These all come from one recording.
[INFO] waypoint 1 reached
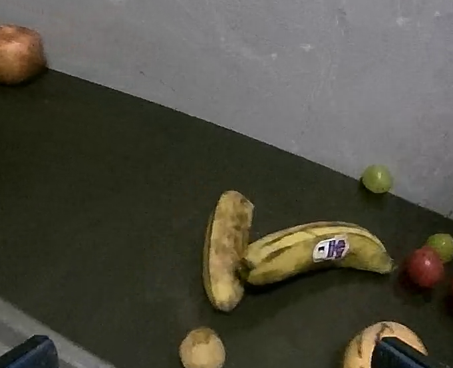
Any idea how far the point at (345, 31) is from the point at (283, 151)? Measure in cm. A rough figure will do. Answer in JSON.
{"estimate_cm": 13}
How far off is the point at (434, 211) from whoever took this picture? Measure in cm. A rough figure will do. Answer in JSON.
{"estimate_cm": 45}
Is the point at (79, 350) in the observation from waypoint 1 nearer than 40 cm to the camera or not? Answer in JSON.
{"estimate": true}
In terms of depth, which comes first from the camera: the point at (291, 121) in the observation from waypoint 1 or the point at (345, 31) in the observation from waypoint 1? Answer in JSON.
{"estimate": "point at (345, 31) in the observation from waypoint 1"}
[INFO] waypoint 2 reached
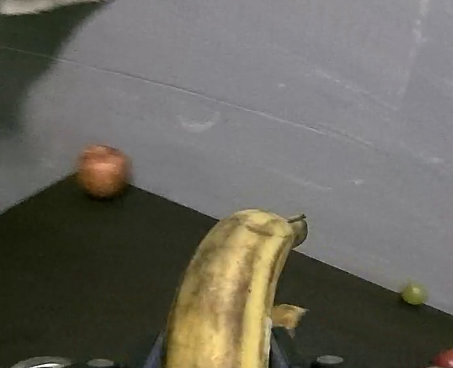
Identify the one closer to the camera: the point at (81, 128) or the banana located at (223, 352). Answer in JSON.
{"estimate": "banana located at (223, 352)"}
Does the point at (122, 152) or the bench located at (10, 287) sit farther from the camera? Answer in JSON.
{"estimate": "point at (122, 152)"}
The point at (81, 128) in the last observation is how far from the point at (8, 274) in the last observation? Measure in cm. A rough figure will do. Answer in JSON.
{"estimate_cm": 25}
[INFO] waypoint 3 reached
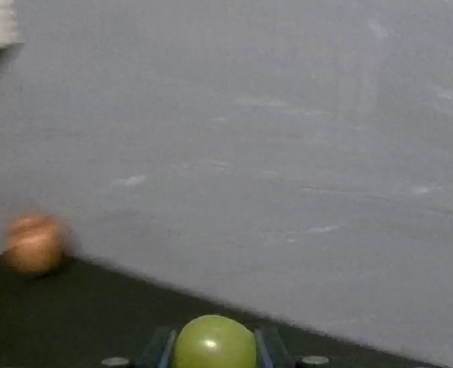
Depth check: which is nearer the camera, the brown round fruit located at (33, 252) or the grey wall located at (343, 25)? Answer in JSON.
{"estimate": "grey wall"}
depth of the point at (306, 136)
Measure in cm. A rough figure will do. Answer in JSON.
{"estimate_cm": 36}
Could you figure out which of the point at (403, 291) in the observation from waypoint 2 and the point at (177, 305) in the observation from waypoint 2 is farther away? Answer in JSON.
{"estimate": "point at (403, 291) in the observation from waypoint 2"}
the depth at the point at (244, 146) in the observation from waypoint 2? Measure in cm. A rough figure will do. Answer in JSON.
{"estimate_cm": 54}
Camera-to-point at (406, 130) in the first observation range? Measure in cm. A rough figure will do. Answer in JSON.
{"estimate_cm": 42}
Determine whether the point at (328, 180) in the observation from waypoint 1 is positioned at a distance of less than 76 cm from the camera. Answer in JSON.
{"estimate": true}
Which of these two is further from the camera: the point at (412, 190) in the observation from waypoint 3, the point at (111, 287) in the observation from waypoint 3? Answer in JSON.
{"estimate": "point at (111, 287) in the observation from waypoint 3"}
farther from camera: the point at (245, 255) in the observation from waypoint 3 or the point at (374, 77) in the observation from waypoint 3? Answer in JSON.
{"estimate": "point at (245, 255) in the observation from waypoint 3"}
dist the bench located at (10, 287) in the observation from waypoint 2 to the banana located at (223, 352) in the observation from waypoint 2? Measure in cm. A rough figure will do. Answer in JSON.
{"estimate_cm": 37}
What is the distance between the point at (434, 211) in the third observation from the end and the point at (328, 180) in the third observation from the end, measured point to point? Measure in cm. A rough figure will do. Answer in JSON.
{"estimate_cm": 11}
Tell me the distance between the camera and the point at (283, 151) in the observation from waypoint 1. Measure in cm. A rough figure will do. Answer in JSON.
{"estimate_cm": 47}
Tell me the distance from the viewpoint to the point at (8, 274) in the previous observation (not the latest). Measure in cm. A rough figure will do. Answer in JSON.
{"estimate_cm": 45}
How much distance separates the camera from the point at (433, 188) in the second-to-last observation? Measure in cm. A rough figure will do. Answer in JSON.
{"estimate_cm": 46}
